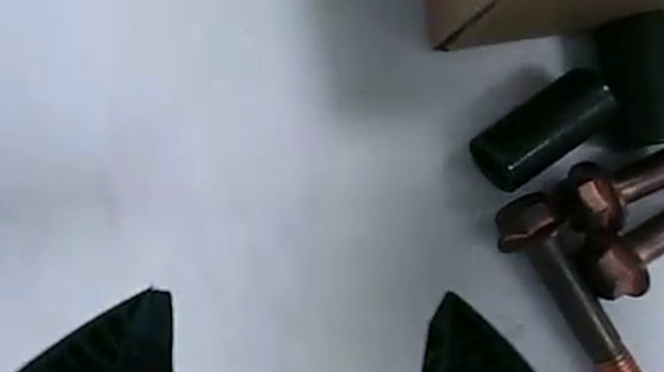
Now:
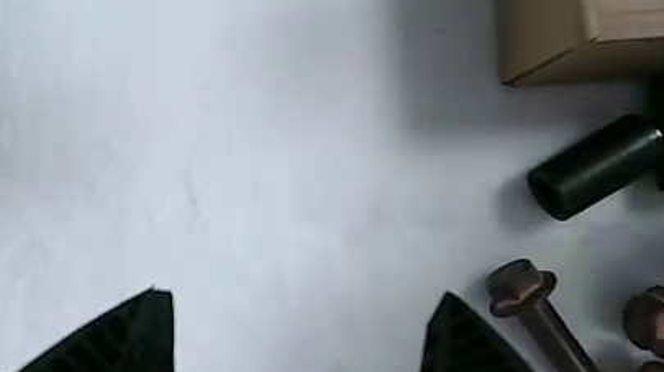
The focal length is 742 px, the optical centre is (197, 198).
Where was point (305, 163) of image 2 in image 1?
[232, 153]
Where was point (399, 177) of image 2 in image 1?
[334, 160]
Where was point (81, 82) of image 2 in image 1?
out of view
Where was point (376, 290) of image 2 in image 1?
[320, 284]
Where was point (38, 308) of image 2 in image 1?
out of view
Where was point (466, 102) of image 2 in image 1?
[398, 72]
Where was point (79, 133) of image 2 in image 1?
out of view
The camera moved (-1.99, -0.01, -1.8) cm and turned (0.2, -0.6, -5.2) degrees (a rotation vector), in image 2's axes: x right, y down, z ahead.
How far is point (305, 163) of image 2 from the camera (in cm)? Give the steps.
Match in image 1: (232, 153)
Lens distortion: small
Without the rotation = (232, 153) rotated by (-0.2, 0.6, 5.2) degrees = (244, 159)
Parallax in x = 244 - 305 = -61 px
Pixels from centre = 244 - 197 = 47 px
Depth = (focal length * move right - pixels from centre * move ahead) / parallax = (742 * (-1.99) - 47 * (-1.8)) / (-61) = (-1476.58 - (-84.6)) / (-61) = -1391.98 / (-61) = 22.8 cm
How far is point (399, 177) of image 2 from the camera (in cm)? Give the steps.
Match in image 1: (334, 160)
Lens distortion: small
Without the rotation = (334, 160) rotated by (-0.2, 0.6, 5.2) degrees = (345, 175)
Parallax in x = 345 - 399 = -54 px
Pixels from centre = 345 - 197 = 148 px
Depth = (focal length * move right - pixels from centre * move ahead) / parallax = (742 * (-1.99) - 148 * (-1.8)) / (-54) = (-1476.58 - (-266.4)) / (-54) = -1210.18 / (-54) = 22.4 cm
